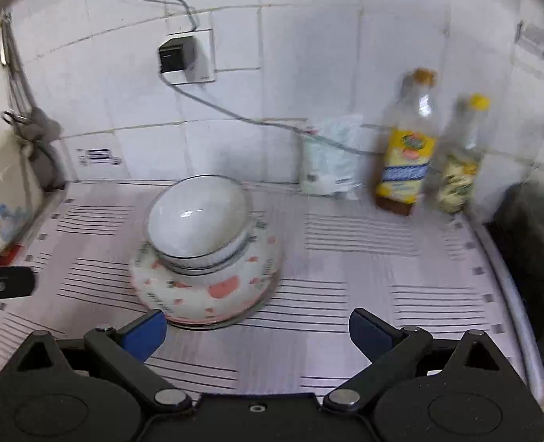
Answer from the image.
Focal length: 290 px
Going straight from the bowls seen at (198, 219) to pixel (7, 225) covers 44 cm.
Going straight from pixel (221, 173) to pixel (156, 130) covers 15 cm.
Going straight from pixel (133, 304) to pixel (379, 277) covers 36 cm.
Going straight from pixel (272, 403) to pixel (30, 134) covers 68 cm.
Comparing how far the bowls seen at (198, 219) and pixel (7, 225) are from the camera, the nearer is the bowls seen at (198, 219).
The image puts pixel (379, 277) at a depth of 42 cm.
